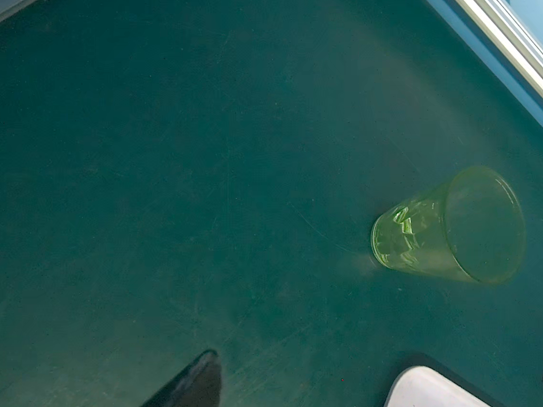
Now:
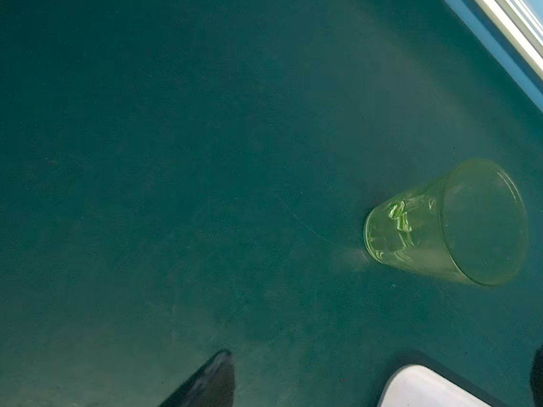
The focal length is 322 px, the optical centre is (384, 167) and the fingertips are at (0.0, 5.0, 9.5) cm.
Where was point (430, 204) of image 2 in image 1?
[433, 207]
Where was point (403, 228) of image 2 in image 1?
[408, 231]
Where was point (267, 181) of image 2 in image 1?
[281, 188]
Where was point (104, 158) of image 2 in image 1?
[134, 166]
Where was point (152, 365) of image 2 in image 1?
[174, 359]
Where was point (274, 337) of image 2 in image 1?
[286, 336]
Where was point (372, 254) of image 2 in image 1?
[378, 258]
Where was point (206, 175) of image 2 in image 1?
[225, 183]
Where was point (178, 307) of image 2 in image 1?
[199, 306]
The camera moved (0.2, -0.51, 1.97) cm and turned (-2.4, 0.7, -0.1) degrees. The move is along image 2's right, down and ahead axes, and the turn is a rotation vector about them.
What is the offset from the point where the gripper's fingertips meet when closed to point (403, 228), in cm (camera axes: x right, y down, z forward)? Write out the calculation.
Match in image 1: (408, 231)
Lens distortion: small
Corrected for the turn = (408, 231) rotated by (2.4, -0.7, 0.1) degrees = (404, 217)
Parallax in y = 217 - 228 = -11 px
Pixels from centre = 217 - 167 = 50 px
Depth = (focal length * move down - pixels from centre * move ahead) / parallax = (322 * (-0.51) - 50 * 1.97) / (-11) = (-164.22 - 98.5) / (-11) = -262.72 / (-11) = 23.9 cm
Right of the camera ~ 1.5 cm
Down from the camera ~ 4.2 cm
From the fingertips = (right, down, depth) - fingertips = (1.5, 4.2, 23.9) - (0.0, 5.0, 9.5) = (1.5, -0.8, 14.4) cm
Is that point where the fingertips would close? no
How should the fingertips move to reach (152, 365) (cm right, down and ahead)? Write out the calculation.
Match in image 1: (174, 359)
Lens distortion: small
Corrected for the turn = (174, 359) rotated by (2.4, -0.7, 0.1) degrees = (173, 342)
Parallax in y = 342 - 365 = -23 px
Pixels from centre = 342 - 167 = 175 px
Depth = (focal length * move down - pixels from centre * move ahead) / parallax = (322 * (-0.51) - 175 * 1.97) / (-23) = (-164.22 - 344.75) / (-23) = -508.97 / (-23) = 22.1 cm
Right of the camera ~ -16.0 cm
Down from the camera ~ 12.7 cm
From the fingertips = (right, down, depth) - fingertips = (-16.0, 12.7, 22.1) - (0.0, 5.0, 9.5) = (-16.0, 7.7, 12.6) cm
Is that point where the fingertips would close? no
